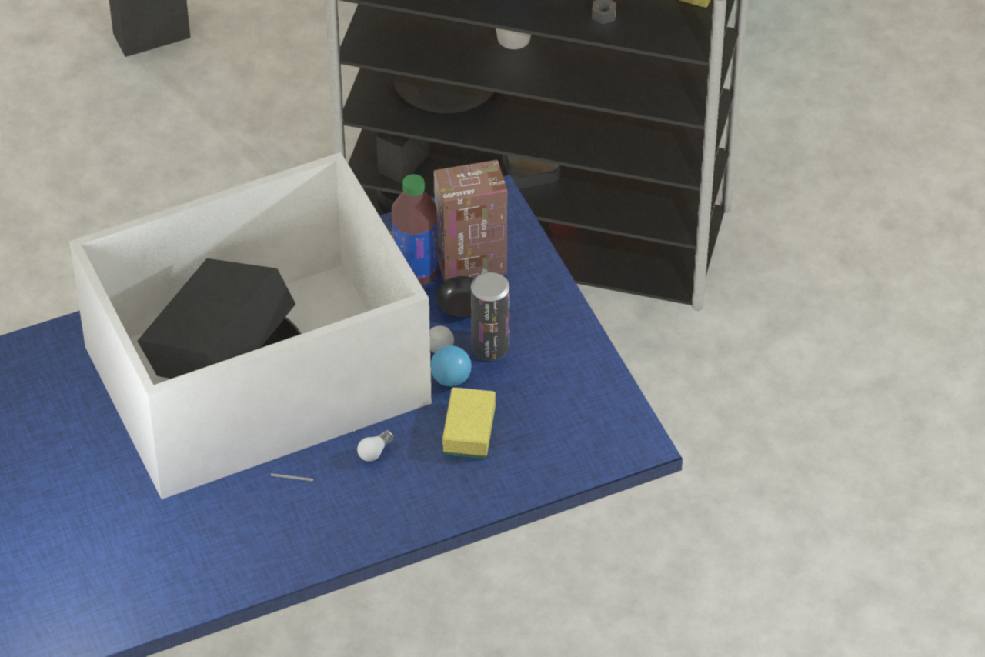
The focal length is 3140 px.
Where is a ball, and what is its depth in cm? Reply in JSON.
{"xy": [450, 365], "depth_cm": 433.7}
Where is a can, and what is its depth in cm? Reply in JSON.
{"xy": [490, 316], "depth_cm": 433.4}
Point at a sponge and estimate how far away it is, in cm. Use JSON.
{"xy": [469, 423], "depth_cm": 428.8}
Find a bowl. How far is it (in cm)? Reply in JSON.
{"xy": [455, 296], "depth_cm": 448.3}
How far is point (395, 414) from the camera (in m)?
4.340
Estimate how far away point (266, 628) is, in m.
5.224
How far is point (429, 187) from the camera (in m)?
5.671
